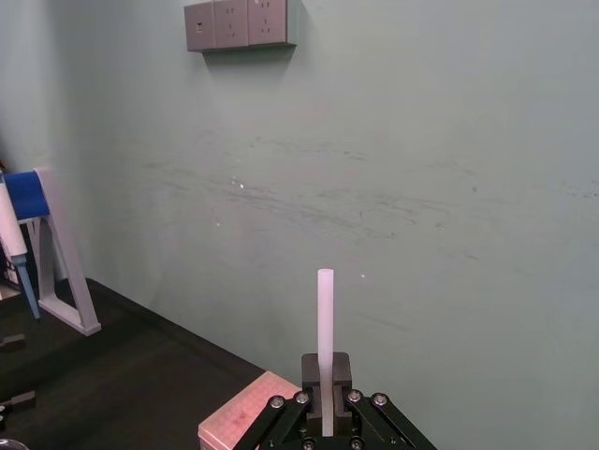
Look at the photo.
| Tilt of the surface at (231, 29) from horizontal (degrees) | 88 |
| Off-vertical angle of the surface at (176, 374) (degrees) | 90 |
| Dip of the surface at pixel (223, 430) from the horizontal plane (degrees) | 3 |
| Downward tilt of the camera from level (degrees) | 18 |
